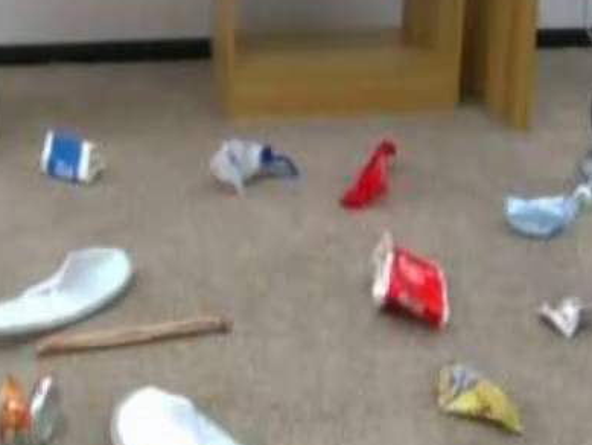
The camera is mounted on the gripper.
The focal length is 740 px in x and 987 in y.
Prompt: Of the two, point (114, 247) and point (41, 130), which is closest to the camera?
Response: point (114, 247)

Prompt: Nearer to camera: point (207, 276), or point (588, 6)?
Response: point (207, 276)

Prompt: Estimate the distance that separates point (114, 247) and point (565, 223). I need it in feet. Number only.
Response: 2.5

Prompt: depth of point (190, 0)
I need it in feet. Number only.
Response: 6.9

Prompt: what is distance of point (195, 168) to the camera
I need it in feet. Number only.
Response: 4.8

